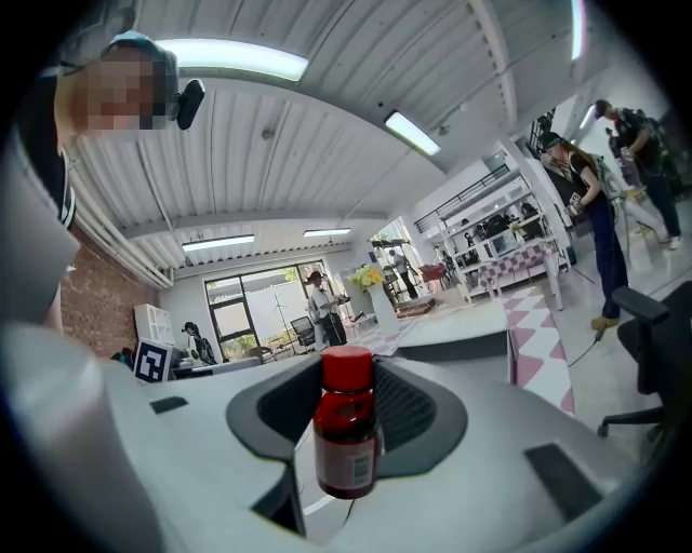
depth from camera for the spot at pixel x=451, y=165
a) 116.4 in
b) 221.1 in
a) 116.4 in
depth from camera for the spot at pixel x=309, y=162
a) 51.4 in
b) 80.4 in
b) 80.4 in
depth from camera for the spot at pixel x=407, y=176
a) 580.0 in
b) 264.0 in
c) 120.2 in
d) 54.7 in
c) 120.2 in
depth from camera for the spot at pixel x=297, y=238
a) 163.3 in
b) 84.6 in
a) 163.3 in
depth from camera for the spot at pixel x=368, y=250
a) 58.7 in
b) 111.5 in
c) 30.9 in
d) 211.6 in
d) 211.6 in
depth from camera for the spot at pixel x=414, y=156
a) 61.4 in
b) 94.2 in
b) 94.2 in
